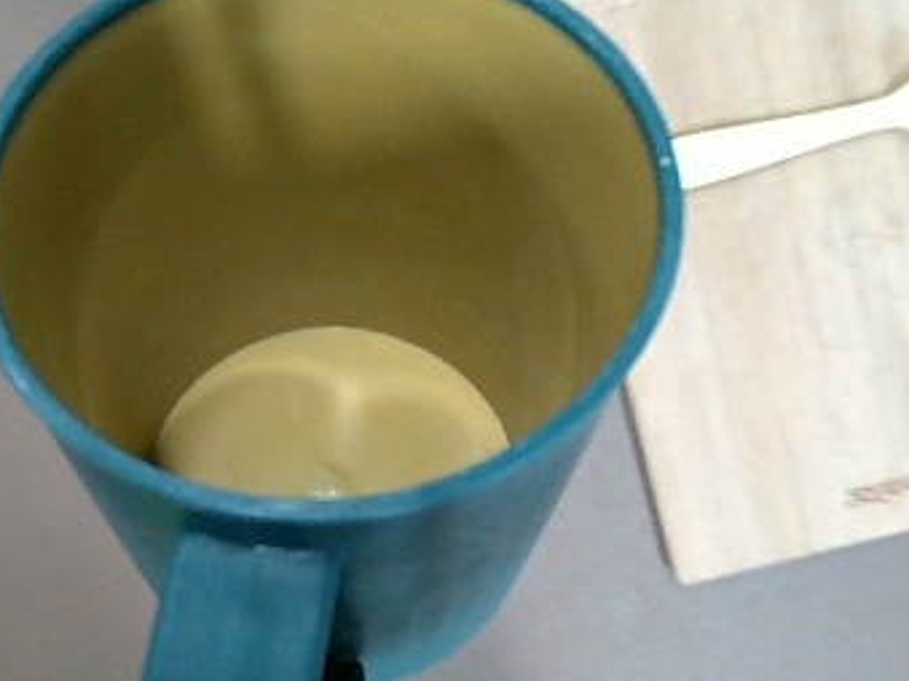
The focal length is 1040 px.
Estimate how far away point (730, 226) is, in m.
0.461
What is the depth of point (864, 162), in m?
0.450
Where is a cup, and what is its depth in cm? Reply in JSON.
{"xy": [323, 213], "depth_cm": 17.7}
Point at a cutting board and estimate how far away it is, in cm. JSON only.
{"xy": [883, 355], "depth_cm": 47.1}
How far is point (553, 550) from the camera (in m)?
0.513
